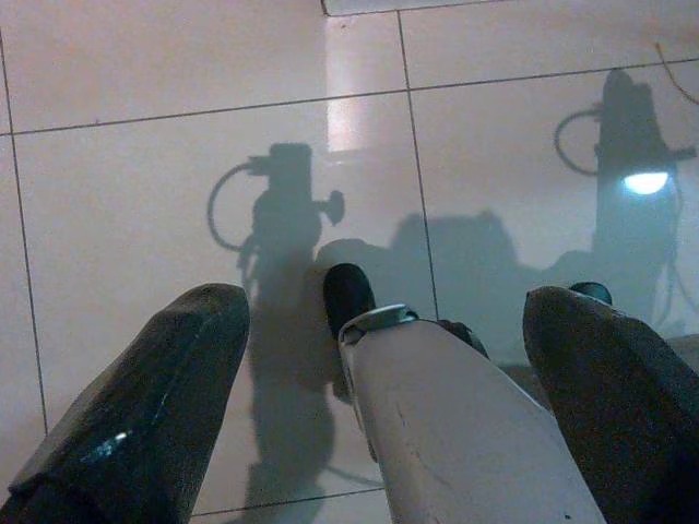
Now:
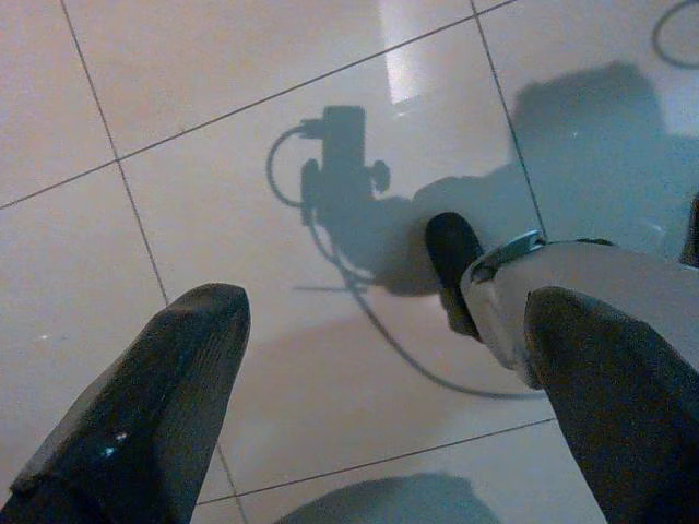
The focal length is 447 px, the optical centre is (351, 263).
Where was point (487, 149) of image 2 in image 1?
[398, 213]
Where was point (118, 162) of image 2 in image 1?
[12, 136]
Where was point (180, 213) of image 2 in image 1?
[73, 205]
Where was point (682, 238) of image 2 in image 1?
hidden
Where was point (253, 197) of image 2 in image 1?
[159, 206]
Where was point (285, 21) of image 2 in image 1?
[233, 46]
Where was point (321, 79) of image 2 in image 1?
[256, 109]
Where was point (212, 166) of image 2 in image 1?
[122, 165]
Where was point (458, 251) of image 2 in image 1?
[353, 304]
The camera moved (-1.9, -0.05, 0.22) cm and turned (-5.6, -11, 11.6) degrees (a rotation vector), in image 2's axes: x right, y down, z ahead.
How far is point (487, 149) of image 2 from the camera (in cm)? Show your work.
Same point in image 1: (398, 213)
Lens distortion: small
Without the rotation = (398, 213) rotated by (5.6, 11, -11.6) degrees = (472, 148)
Parallax in x = 472 - 487 = -15 px
Pixels from centre = 472 - 351 = 121 px
Depth = (focal length * move right - pixels from centre * move ahead) / parallax = (447 * (-1.9) - 121 * 0.22) / (-15) = (-849.3 - 26.62) / (-15) = -875.92 / (-15) = 58.4 cm
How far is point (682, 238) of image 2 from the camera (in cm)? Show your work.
Same point in image 1: hidden, so can't triangulate
Estimated depth ~ 57.7 cm
